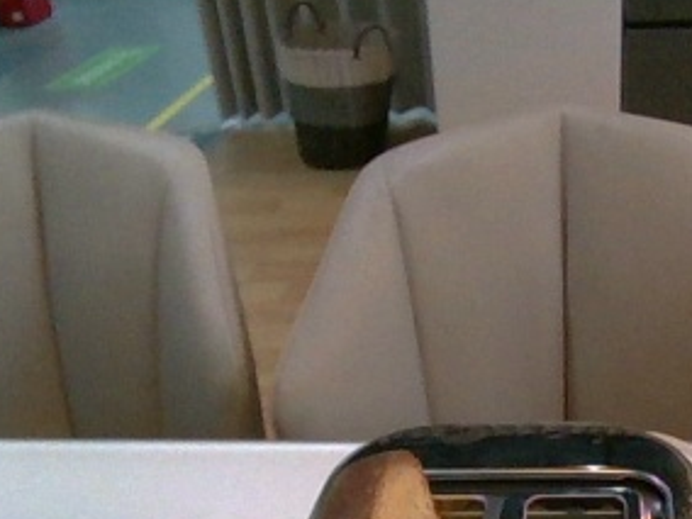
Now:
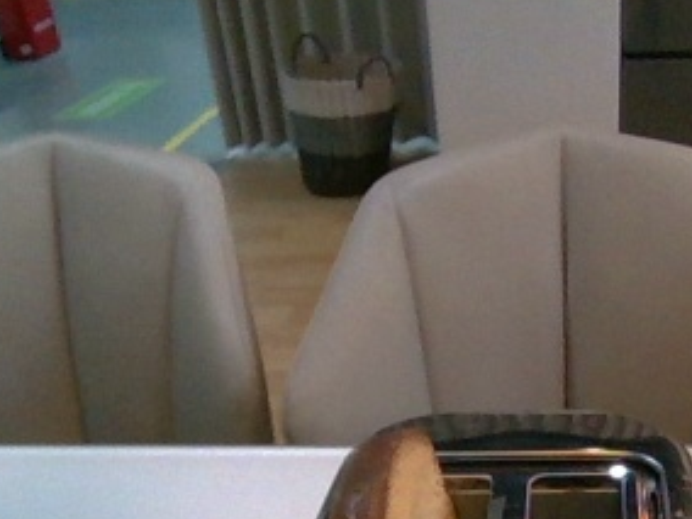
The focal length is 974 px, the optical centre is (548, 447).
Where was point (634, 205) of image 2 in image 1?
[637, 188]
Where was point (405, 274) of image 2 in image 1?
[399, 260]
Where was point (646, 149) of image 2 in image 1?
[649, 129]
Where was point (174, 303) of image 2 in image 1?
[160, 289]
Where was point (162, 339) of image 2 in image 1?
[149, 327]
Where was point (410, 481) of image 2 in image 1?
[396, 510]
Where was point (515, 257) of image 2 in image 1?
[513, 241]
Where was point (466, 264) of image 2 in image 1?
[462, 249]
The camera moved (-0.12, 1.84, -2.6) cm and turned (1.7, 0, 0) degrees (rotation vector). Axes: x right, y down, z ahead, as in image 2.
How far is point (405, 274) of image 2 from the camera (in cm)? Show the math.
In image 1: (399, 260)
Lens distortion: small
With the camera's turn undone = (399, 260) rotated by (-1.7, 0, 0) degrees = (400, 290)
Parallax in y = 290 - 274 = 16 px
Pixels from centre = 290 - 447 = -157 px
Depth = (focal length * move down - pixels from centre * move ahead) / parallax = (974 * 1.84 - (-157) * (-2.6)) / 16 = (1792.16 - 408.2) / 16 = 1383.96 / 16 = 86.5 cm
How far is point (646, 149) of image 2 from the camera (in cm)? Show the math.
In image 1: (649, 129)
Lens distortion: small
With the camera's turn undone = (649, 129) rotated by (-1.7, 0, 0) degrees = (648, 161)
Parallax in y = 161 - 149 = 12 px
Pixels from centre = 161 - 447 = -286 px
Depth = (focal length * move down - pixels from centre * move ahead) / parallax = (974 * 1.84 - (-286) * (-2.6)) / 12 = (1792.16 - 743.6) / 12 = 1048.56 / 12 = 87.4 cm
